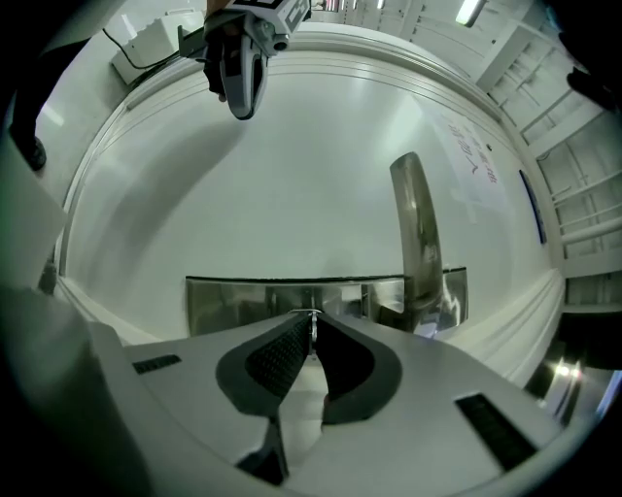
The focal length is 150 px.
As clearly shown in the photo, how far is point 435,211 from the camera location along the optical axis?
156 millimetres

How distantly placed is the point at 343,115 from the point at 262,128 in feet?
0.40

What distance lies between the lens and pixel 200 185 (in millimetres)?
151

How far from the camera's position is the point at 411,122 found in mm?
186

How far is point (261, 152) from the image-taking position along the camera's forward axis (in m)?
0.16

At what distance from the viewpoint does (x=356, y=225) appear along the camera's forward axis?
149mm

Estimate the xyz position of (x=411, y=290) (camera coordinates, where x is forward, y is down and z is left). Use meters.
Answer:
(0.082, 0.029, -0.063)

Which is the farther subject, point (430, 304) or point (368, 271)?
point (368, 271)

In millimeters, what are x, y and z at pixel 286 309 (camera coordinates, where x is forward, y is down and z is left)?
(123, 57, 23)

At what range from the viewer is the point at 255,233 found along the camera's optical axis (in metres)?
0.14

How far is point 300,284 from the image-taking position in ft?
0.43

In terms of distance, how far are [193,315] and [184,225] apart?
104mm

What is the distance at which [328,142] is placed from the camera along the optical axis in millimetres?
169

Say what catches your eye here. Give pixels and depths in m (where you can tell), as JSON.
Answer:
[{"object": "thin metal key", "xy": [314, 314]}, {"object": "plate", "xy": [232, 296], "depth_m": 0.125}, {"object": "handle", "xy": [417, 224], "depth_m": 0.082}]

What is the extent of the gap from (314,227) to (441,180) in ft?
0.68

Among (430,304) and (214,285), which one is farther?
(214,285)

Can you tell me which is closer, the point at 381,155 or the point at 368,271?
the point at 368,271

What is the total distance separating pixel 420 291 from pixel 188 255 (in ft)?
0.70
